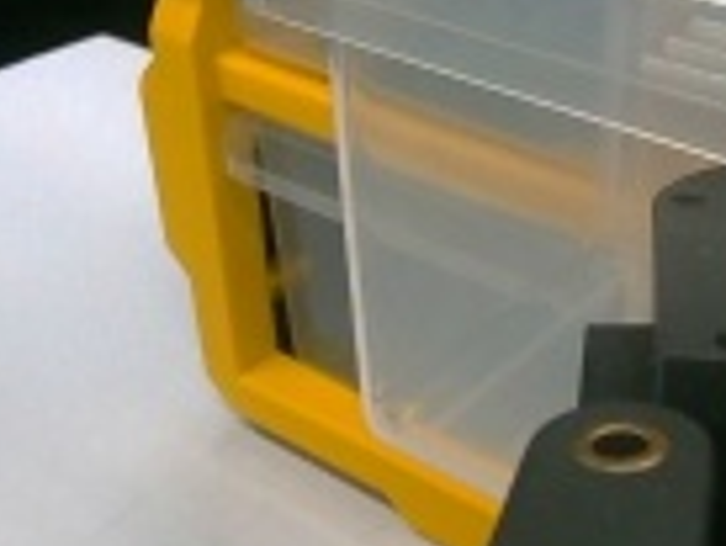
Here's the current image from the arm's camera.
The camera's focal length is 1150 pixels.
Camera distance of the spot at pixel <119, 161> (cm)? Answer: About 50.6 centimetres.
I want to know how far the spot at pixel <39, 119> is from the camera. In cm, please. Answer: About 54.4 centimetres.
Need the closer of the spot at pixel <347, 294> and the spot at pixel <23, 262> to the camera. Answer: The spot at pixel <347, 294>.
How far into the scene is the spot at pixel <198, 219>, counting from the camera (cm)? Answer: About 32.2 centimetres.
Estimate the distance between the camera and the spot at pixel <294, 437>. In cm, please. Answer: About 33.8 centimetres.
